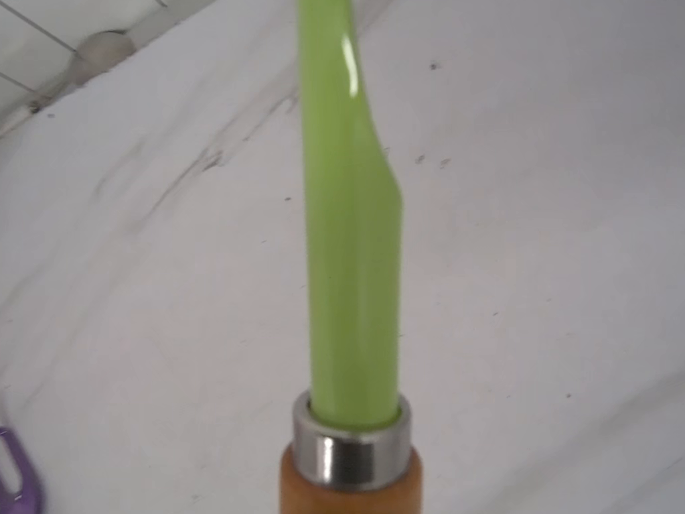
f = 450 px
What's the 3D distance pixel column 538, row 473 to the light green rake seen at column 349, row 222? Answer in mm. Leave out the unit. 190
depth of the light green rake seen at column 349, row 222
Answer in mm. Leave out the unit. 58
If you measured from the camera, would pixel column 144, row 92 or pixel column 606, row 259 be closer? pixel column 606, row 259
Need depth of pixel column 669, row 468 from the camera. Answer in mm. Leave out the unit. 179
Give the depth of pixel column 479, row 341 relative to the camera. Answer in mm. Leave out the unit. 215
